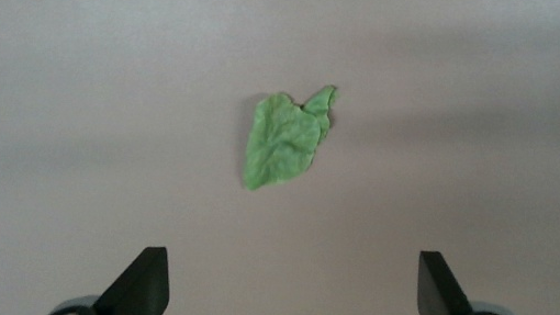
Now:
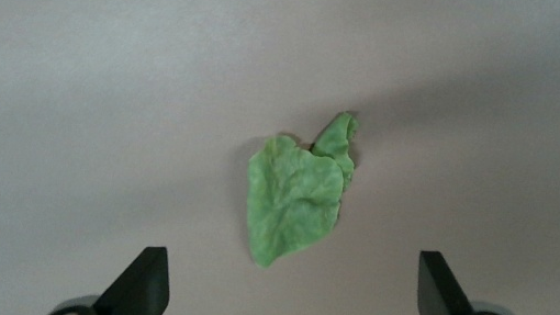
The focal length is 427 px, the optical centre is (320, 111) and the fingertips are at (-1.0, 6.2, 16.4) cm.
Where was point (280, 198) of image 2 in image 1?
[272, 138]
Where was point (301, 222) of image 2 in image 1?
[284, 160]
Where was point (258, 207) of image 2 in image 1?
[256, 141]
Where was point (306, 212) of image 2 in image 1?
[289, 153]
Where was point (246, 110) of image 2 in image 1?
[259, 70]
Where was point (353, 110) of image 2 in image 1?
[335, 85]
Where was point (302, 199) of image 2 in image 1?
[288, 143]
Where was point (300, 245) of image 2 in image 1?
[279, 179]
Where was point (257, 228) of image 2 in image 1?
[252, 157]
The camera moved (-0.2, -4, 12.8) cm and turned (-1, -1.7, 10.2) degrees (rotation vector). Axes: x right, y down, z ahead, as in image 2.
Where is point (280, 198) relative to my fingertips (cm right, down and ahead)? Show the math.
Match in image 1: (272, 138)
Lens distortion: small
Without the rotation = (272, 138) rotated by (1, 1.7, -10.2) degrees = (290, 137)
Disparity in y = 137 − 198 = -61 px
Pixels from centre = 137 − 111 = 26 px
Depth = (focal length × move down − pixels from centre × move ahead) ÷ disparity = (427 × (-4) − 26 × 12.8) ÷ (-61) = (-1708 − 332.8) ÷ (-61) = -2040.8 ÷ (-61) = 33.5 cm
Right of the camera = (x − centre x) × depth ÷ focal length = (280 − 320) × 33.5 ÷ 427 = -3.1 cm
Down from the camera = (y − centre y) × depth ÷ focal length = (198 − 111) × 33.5 ÷ 427 = 6.8 cm
From the fingertips = (right, down, depth) − fingertips = (-3.1, 6.8, 33.5) − (-1.0, 6.2, 16.4) = (-2.1, 0.6, 17.1) cm
Between the fingers? no
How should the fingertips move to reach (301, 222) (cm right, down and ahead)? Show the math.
Match in image 1: (284, 160)
Lens distortion: small
Without the rotation = (284, 160) rotated by (1, 1.7, -10.2) degrees = (305, 157)
Disparity in y = 157 − 222 = -65 px
Pixels from centre = 157 − 111 = 46 px
Depth = (focal length × move down − pixels from centre × move ahead) ÷ disparity = (427 × (-4) − 46 × 12.8) ÷ (-65) = (-1708 − 588.8) ÷ (-65) = -2296.8 ÷ (-65) = 35.3 cm
Right of the camera = (x − centre x) × depth ÷ focal length = (301 − 320) × 35.3 ÷ 427 = -1.6 cm
Down from the camera = (y − centre y) × depth ÷ focal length = (222 − 111) × 35.3 ÷ 427 = 9.2 cm
From the fingertips = (right, down, depth) − fingertips = (-1.6, 9.2, 35.3) − (-1.0, 6.2, 16.4) = (-0.6, 3.0, 18.9) cm
Between the fingers? no
